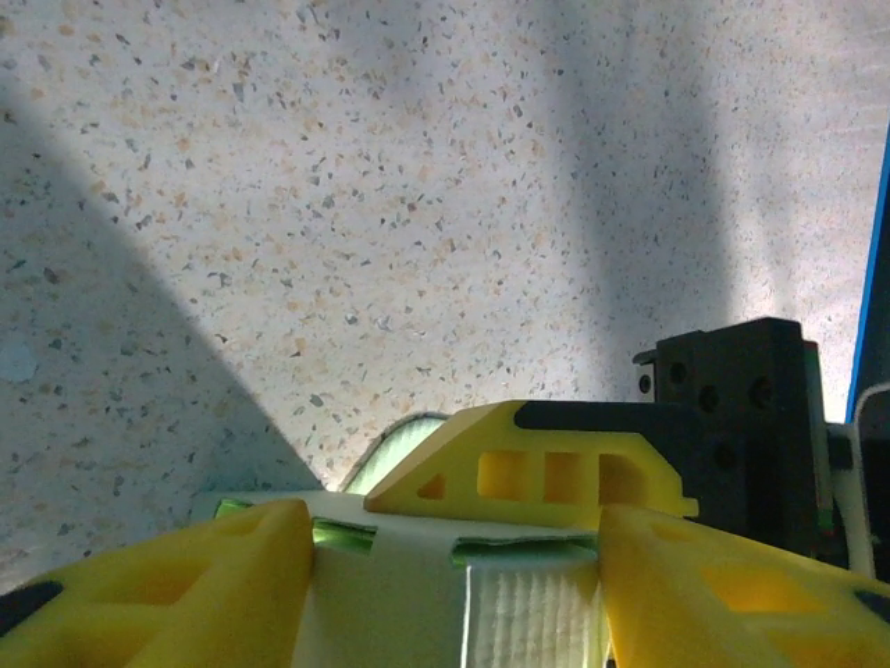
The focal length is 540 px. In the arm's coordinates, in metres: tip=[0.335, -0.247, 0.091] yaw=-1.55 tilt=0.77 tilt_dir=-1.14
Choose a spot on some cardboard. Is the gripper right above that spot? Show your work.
Cardboard: at (412, 592)
Where the gripper would land: (452, 532)
Gap right in the image: about -0.012 m
Gap up in the image: about -0.003 m
Image right, in the arm's axes = (cos(yaw), sin(yaw)) = (cos(-1.55), sin(-1.55)) = (0.021, -1.000)
Image up, in the arm's axes = (-sin(yaw), cos(yaw)) = (1.000, 0.021)
Move = gap right * image right + gap up * image up = -0.012 * (0.021, -1.000) + (-0.003) * (1.000, 0.021) = (-0.003, 0.012) m
Target = tip + move = (0.335, -0.247) + (-0.003, 0.012) = (0.332, -0.235) m
Distance to move = sqrt((-0.003)^2 + 0.012^2) = 0.012 m
Lined up (within 0.02 m)? 0.012 < 0.02, so yes
